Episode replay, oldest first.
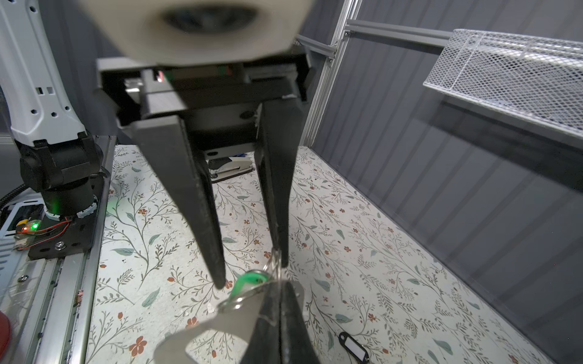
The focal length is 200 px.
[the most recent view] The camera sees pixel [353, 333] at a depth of 13.4 inches.
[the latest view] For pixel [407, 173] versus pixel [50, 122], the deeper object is pixel [407, 173].
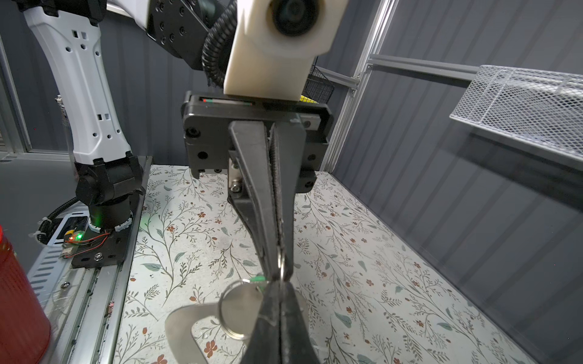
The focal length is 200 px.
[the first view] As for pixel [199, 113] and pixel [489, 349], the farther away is pixel [489, 349].
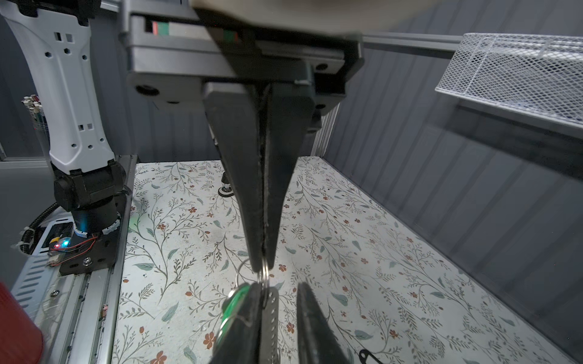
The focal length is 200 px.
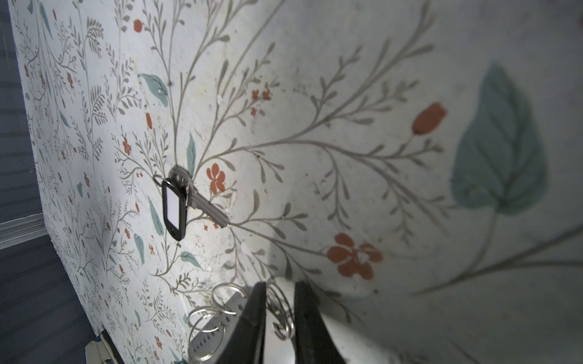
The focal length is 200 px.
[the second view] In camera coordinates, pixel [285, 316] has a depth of 2.8 inches.
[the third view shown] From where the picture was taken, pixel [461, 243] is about 21.4 inches away.
